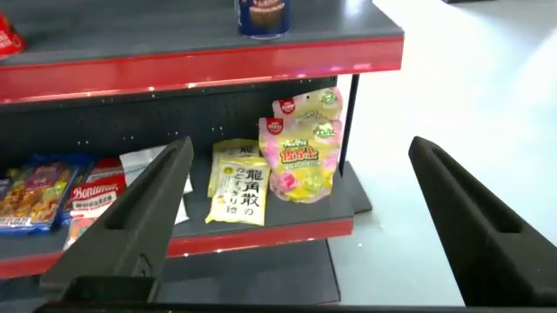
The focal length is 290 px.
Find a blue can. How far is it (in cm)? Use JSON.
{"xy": [264, 14], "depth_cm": 31.8}
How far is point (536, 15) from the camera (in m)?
2.58
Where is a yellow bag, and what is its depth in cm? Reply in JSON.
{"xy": [238, 201], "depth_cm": 66.4}
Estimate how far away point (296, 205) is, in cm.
67.9
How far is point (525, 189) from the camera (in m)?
1.37
